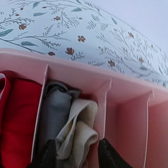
(1) In this image, is the rolled grey briefs near (x=55, y=112) less than 6 cm from the tips of the fingers? (yes/no)
Solution: yes
(2) Which way must you shift to be aligned with the red roll near (x=16, y=116): left or right?
Solution: left
(3) wrist cam: the red roll near (x=16, y=116) above or below the jaws' center line, how far
Solution: up 1.8 cm
(4) Forward gap along the approach axis between gripper tips and the red roll near (x=16, y=116)?
Solution: 1.4 cm
